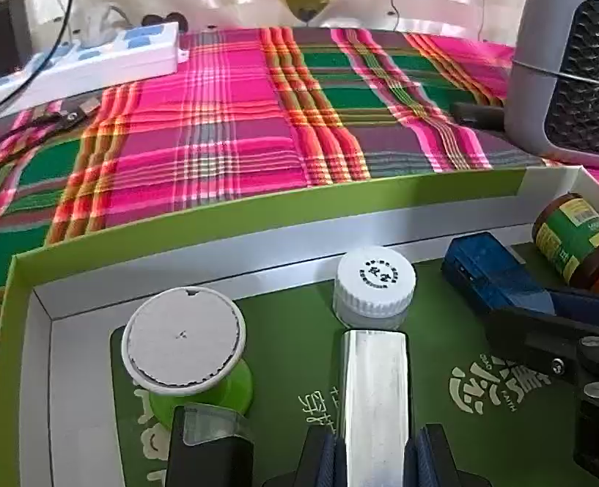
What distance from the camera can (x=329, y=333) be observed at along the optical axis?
0.500 ft

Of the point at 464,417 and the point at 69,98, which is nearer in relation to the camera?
the point at 464,417

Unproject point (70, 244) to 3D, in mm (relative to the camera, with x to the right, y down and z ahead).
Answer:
(-77, -2, 138)

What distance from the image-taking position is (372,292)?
0.14 meters

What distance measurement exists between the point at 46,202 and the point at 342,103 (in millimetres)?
191

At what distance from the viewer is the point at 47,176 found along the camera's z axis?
0.751 feet

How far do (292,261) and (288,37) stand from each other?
302 mm

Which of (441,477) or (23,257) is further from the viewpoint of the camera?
(23,257)

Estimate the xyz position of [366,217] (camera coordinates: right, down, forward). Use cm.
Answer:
(2.5, -1.0, 17.0)

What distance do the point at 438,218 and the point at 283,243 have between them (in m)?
0.07

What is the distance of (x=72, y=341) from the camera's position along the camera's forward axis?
14.9 cm

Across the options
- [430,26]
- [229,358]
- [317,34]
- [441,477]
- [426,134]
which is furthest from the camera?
[430,26]

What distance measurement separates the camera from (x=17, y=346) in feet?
0.39

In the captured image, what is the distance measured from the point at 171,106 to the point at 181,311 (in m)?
0.20

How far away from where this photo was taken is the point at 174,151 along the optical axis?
238 millimetres

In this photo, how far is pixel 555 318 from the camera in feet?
0.39

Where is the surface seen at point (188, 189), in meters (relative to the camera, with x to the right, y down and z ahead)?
(-0.054, -0.027, 0.214)

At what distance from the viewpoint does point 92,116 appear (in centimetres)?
27.9

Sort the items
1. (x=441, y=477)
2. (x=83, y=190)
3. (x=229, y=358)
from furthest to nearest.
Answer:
(x=83, y=190) > (x=229, y=358) > (x=441, y=477)

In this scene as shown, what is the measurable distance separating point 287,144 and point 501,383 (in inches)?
6.43

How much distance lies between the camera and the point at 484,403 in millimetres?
132

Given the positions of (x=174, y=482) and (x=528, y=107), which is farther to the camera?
(x=528, y=107)

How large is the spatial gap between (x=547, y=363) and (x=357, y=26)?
0.42m
